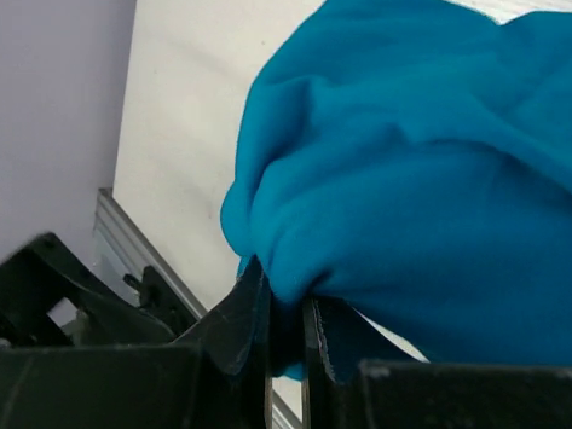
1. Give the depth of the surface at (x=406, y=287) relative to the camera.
12.2 centimeters.
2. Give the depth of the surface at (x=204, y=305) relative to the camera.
60.0 centimeters.
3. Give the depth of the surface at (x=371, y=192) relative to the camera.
12.8 centimeters.
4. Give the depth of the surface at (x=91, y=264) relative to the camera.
85.3 centimeters.
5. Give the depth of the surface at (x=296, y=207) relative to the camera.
12.3 centimeters.
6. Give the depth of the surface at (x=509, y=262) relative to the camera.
13.4 centimeters.
